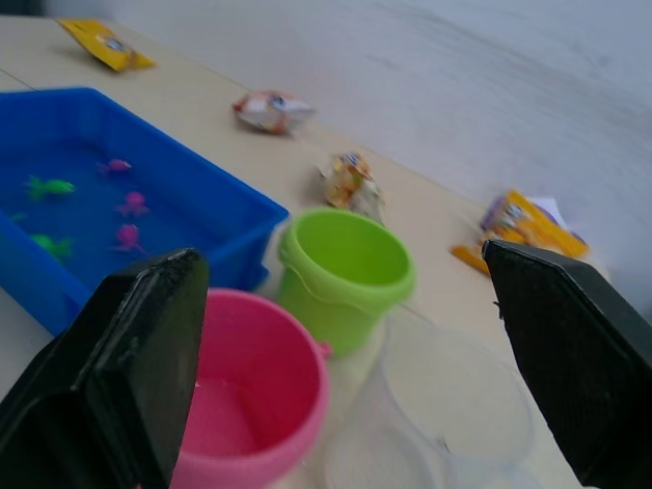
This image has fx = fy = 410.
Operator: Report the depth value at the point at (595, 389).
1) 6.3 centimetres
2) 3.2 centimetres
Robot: 1) 6.3 centimetres
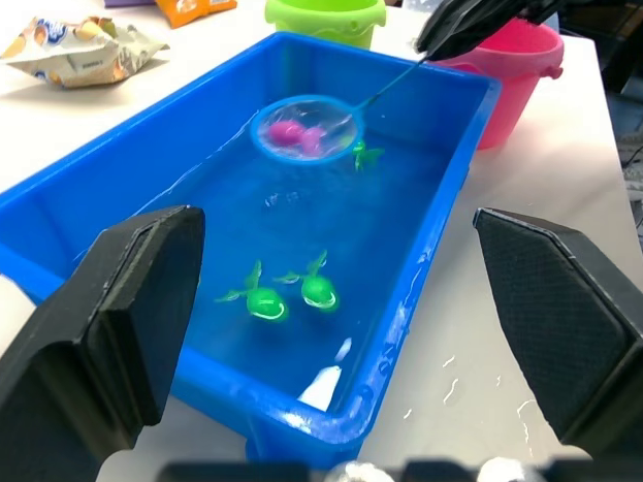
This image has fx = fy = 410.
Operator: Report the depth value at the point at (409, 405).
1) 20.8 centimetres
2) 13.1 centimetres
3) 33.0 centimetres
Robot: 1) 20.8 centimetres
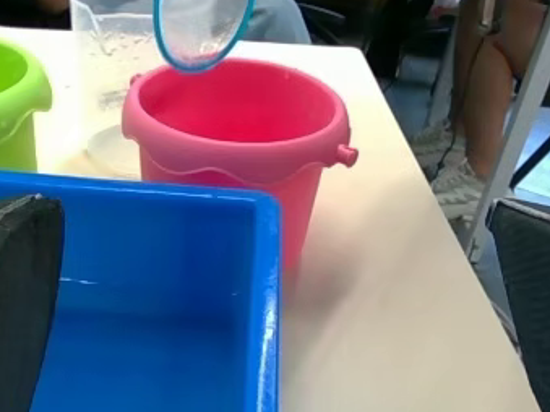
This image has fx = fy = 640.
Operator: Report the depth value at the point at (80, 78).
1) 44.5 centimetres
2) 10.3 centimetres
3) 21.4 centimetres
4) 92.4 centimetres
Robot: 1) 44.5 centimetres
